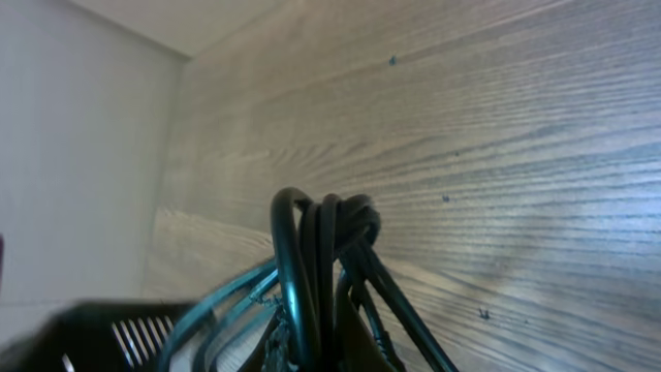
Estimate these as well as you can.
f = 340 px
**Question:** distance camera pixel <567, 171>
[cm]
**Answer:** 23.2 cm

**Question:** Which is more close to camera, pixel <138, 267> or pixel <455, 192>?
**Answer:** pixel <455, 192>

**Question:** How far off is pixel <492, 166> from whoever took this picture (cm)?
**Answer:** 26.9 cm

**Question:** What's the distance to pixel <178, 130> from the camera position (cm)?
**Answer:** 82.2 cm

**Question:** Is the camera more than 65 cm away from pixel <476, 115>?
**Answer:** no

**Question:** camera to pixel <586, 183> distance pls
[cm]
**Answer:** 22.3 cm

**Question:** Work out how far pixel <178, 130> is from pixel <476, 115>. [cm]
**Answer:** 73.4 cm

